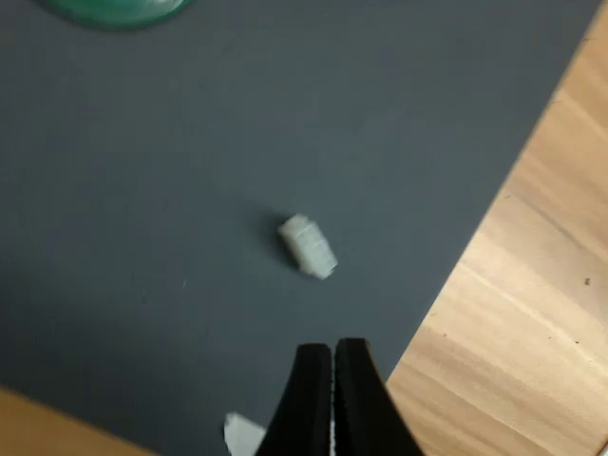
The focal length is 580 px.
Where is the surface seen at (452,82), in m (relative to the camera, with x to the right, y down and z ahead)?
(0.070, -0.069, 0.275)

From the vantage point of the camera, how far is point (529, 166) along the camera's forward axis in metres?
0.295

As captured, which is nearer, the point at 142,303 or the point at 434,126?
the point at 142,303

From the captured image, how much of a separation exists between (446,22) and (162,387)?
0.209m

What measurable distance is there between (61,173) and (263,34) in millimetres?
100

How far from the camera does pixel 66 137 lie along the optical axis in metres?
0.228

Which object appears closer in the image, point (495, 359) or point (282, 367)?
point (282, 367)

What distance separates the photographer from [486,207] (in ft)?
0.952

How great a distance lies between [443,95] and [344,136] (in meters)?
0.053

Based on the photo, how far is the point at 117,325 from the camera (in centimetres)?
24.3

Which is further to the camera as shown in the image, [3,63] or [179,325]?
[179,325]

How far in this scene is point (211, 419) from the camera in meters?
0.261

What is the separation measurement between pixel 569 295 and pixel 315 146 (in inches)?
6.51

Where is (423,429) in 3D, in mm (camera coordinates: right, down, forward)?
(61, 103, 297)

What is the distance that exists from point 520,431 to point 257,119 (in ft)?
0.721

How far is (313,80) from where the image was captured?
0.254 metres

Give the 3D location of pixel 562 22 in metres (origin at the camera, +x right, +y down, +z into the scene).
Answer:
(0.129, -0.102, 0.290)

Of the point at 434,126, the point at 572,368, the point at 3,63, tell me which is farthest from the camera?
the point at 572,368

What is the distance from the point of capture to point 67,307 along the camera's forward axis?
236mm

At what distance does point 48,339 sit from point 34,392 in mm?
23

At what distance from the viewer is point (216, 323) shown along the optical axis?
25.6cm

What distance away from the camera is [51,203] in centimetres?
22.9

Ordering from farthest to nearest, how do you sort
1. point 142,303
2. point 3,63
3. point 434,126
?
point 434,126
point 142,303
point 3,63
